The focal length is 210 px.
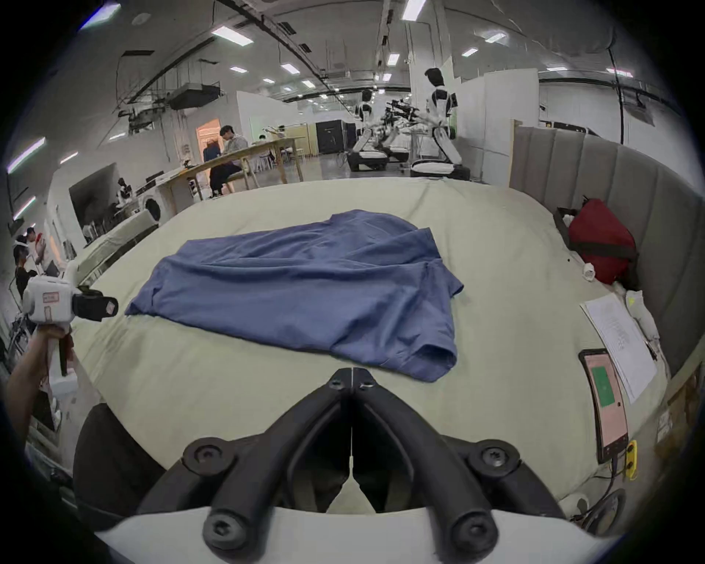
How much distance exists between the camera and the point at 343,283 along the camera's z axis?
0.287 meters

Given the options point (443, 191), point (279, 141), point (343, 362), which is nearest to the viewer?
point (343, 362)

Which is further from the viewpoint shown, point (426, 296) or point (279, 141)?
point (279, 141)

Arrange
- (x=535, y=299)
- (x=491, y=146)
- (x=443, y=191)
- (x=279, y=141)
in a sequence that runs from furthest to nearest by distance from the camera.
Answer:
(x=491, y=146) > (x=279, y=141) > (x=443, y=191) > (x=535, y=299)

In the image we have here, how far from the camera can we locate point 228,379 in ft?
0.649

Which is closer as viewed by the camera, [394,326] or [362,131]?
[394,326]

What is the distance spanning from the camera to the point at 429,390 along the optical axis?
0.179 metres

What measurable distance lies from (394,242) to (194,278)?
0.381 metres

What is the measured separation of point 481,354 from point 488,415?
0.073 m

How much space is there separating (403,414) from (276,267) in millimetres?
293

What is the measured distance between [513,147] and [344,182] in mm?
885

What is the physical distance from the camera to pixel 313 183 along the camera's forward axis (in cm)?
93.2

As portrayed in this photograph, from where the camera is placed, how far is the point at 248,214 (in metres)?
0.654

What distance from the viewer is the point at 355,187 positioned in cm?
78.5

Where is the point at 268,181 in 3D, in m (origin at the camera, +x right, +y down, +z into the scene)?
(-1.774, -2.135, 3.875)

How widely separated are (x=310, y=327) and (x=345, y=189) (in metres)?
0.672

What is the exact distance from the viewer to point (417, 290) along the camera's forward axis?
259 millimetres

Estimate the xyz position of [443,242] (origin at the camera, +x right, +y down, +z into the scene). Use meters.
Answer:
(0.183, -0.080, 0.388)

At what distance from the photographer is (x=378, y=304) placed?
248 mm

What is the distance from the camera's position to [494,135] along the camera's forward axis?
6.195ft

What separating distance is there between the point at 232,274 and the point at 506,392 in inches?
16.40

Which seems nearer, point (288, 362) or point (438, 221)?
point (288, 362)

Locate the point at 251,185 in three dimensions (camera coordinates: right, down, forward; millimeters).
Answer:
(-1569, -1508, 2767)
